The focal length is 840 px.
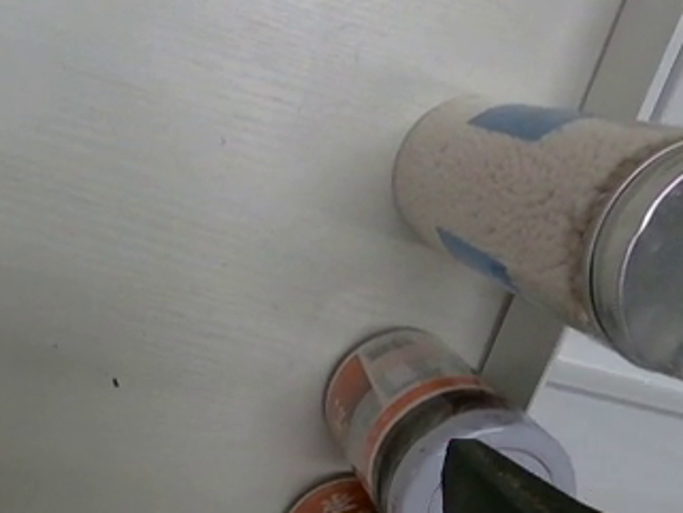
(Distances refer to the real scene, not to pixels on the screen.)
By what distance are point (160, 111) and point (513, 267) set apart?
0.455 feet

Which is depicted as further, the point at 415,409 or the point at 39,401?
the point at 39,401

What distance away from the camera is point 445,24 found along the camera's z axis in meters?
0.326

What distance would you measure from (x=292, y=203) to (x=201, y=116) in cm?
4.8

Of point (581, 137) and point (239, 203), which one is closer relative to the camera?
point (581, 137)

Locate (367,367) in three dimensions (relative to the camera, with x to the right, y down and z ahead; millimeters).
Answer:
(10, 43, 325)

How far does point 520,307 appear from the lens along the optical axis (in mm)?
349

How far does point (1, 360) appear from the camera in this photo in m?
0.307

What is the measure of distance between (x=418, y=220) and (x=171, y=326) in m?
0.103

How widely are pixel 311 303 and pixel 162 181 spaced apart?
0.077 meters

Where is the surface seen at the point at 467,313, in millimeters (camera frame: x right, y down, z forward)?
(52, 25, 358)

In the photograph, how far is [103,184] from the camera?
11.92 inches

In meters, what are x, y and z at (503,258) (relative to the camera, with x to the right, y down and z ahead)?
(0.046, 0.001, 0.253)

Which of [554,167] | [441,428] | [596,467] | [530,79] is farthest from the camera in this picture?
[596,467]

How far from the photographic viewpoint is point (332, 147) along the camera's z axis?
0.325m

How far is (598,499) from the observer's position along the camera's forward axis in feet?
1.301

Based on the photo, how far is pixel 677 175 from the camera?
197 millimetres

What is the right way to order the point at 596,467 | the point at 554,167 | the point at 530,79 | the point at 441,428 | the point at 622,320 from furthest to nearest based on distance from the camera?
the point at 596,467, the point at 530,79, the point at 441,428, the point at 554,167, the point at 622,320

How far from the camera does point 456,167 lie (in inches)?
11.23

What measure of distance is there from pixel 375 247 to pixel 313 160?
4.3 centimetres

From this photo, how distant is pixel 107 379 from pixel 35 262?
0.055 metres

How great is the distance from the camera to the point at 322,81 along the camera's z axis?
0.317m
